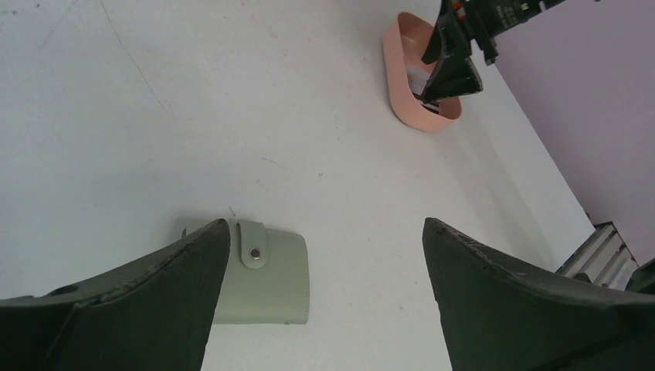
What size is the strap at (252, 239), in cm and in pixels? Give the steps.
True span ≈ 4.0 cm
Endpoints: (251, 222), (255, 268)
Span in pixels = √((255 - 251)² + (268 - 222)²) = 46 px
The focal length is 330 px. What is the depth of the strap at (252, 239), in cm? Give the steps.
Distance = focal length · true span / span in pixels = 330 · 4.0 / 46 = 28.7 cm
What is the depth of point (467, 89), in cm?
40.9
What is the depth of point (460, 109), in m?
0.467
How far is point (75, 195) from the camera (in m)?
0.243
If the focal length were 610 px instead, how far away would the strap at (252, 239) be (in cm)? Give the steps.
Distance = focal length · true span / span in pixels = 610 · 4.0 / 46 = 53.0 cm
